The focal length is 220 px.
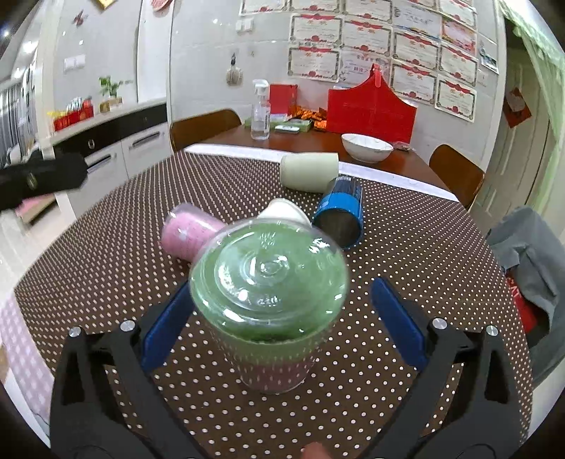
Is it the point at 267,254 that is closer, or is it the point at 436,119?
the point at 267,254

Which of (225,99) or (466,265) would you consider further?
(225,99)

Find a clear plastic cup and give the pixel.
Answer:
(268, 292)

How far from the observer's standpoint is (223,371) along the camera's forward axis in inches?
5.97

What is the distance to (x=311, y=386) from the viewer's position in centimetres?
14.5

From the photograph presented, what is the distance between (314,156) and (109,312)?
1.306ft

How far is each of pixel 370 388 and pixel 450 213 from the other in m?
0.428

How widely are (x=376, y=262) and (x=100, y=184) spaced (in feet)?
4.307

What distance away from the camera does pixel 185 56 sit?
102.4 centimetres

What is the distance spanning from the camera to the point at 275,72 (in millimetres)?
999

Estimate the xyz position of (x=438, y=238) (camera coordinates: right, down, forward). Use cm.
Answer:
(27.4, 3.6, 31.6)

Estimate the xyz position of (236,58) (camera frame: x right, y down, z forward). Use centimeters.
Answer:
(-27.2, -92.5, 99.4)

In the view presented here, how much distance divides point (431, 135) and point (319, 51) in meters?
0.756

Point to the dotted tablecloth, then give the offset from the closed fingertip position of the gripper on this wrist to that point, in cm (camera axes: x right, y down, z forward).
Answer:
(405, 246), offset (18.7, 0.7, 16.9)

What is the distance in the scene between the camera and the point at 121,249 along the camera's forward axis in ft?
0.839

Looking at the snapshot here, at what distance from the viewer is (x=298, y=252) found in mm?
89

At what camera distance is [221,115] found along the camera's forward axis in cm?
91.6

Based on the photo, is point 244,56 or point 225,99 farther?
point 225,99

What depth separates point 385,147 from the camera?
64.0 centimetres
